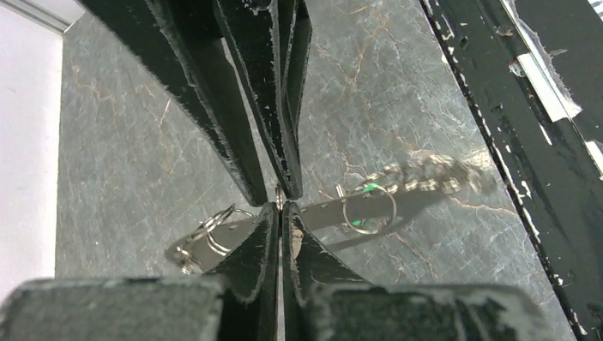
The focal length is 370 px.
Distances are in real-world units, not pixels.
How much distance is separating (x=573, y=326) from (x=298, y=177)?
27.3cm

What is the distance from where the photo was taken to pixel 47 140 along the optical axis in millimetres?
740

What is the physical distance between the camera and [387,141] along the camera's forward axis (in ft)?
1.271

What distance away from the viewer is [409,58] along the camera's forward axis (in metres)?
0.395

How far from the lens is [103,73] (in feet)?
2.299

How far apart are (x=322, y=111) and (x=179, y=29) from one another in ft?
1.078

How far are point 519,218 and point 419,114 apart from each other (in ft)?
0.431

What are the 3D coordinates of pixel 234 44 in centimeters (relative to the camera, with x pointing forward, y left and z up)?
(11.0, 2.0, 3.8)

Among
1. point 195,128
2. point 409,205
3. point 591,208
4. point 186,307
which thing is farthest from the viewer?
point 195,128

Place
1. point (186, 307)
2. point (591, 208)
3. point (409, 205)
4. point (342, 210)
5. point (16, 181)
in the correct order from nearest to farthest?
point (186, 307), point (591, 208), point (409, 205), point (342, 210), point (16, 181)

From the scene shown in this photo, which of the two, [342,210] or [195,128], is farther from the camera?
[195,128]

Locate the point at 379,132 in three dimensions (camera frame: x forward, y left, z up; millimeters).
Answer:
(394, -82, 40)

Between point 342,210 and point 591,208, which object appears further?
point 342,210

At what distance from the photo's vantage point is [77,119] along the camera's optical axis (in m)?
0.712

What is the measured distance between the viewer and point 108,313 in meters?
0.032

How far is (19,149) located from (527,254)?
828mm

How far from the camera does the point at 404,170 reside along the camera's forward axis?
0.372m

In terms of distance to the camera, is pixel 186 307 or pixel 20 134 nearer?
pixel 186 307

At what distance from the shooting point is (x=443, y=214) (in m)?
0.345

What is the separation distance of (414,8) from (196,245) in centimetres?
38.8

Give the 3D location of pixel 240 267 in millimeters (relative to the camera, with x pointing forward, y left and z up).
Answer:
(86, 14, -23)

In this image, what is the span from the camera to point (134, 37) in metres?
0.106

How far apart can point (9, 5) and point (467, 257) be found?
3.269 feet
